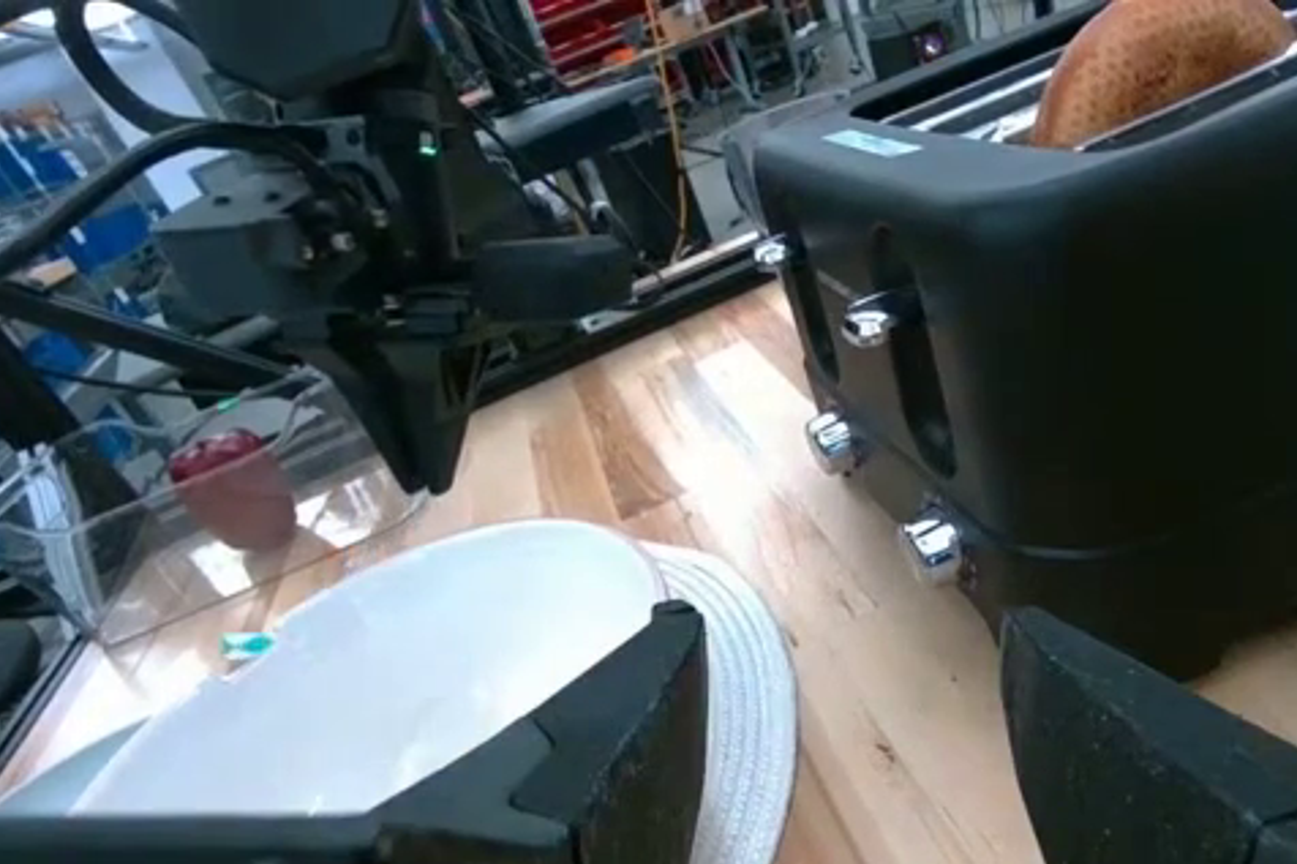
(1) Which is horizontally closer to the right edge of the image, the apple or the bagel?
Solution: The bagel
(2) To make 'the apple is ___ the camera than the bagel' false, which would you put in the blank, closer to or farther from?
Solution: Closer to
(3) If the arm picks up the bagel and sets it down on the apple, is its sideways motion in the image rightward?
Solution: No
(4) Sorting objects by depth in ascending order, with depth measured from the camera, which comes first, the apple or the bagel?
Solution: The bagel
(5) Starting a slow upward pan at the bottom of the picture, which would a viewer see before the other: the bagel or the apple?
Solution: The apple
